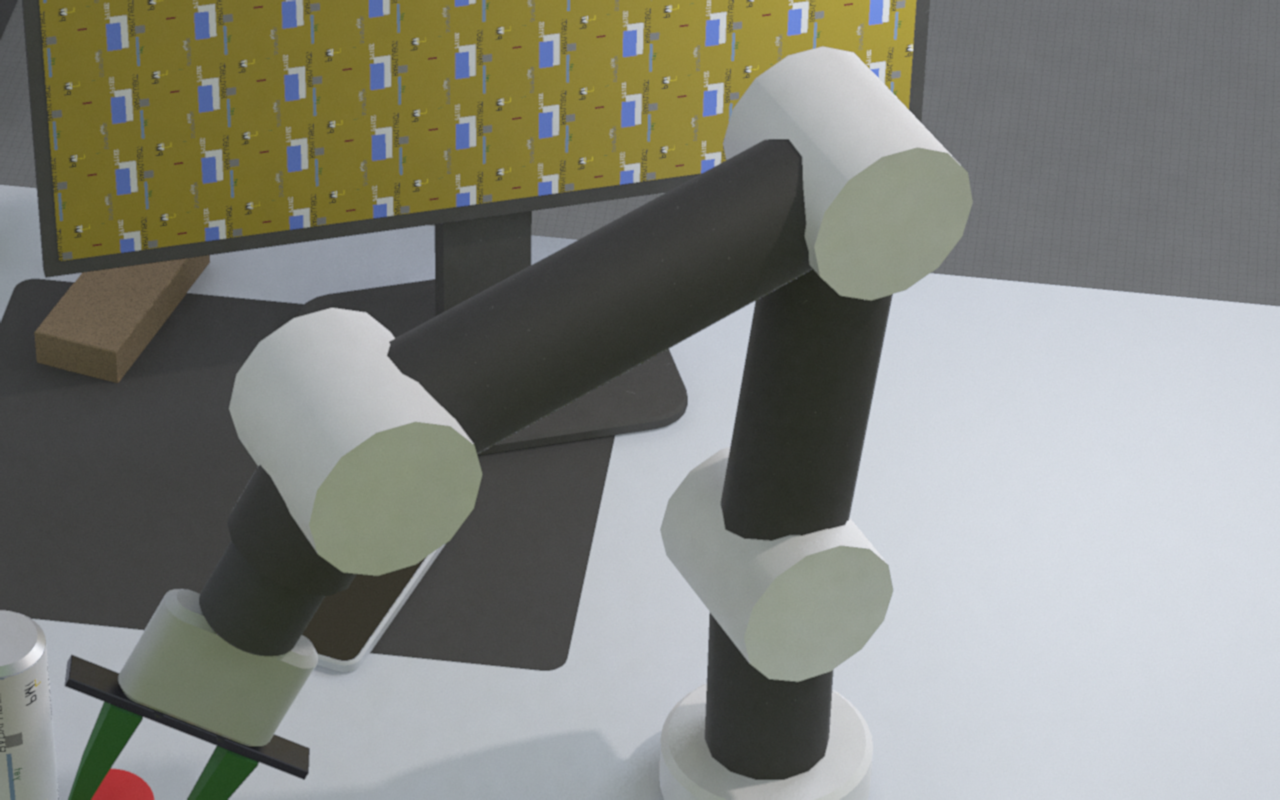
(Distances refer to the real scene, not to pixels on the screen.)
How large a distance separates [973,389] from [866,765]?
385mm

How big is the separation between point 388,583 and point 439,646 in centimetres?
5.5

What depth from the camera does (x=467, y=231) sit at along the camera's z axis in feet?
8.915

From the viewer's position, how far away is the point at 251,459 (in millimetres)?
2704

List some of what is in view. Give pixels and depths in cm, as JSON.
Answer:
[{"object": "box", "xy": [113, 316], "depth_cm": 277.1}]

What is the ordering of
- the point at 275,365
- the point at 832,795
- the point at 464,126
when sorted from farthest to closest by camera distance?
the point at 464,126 → the point at 832,795 → the point at 275,365

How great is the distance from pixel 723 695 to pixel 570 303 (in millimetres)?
342

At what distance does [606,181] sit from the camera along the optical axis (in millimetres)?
2708

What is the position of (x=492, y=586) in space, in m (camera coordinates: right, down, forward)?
(-0.086, 0.109, 2.617)

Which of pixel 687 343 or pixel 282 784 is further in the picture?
pixel 687 343

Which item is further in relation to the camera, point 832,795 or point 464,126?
point 464,126

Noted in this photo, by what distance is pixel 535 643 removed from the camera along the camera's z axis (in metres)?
2.579

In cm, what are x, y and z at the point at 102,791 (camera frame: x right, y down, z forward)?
(-27.4, 20.0, 229.1)

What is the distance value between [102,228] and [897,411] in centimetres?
50.0

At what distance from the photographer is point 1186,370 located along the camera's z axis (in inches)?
109.88

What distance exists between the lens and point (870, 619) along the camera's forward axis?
2.377 meters

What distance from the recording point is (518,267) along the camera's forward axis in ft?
9.003

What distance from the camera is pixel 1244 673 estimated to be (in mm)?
2571
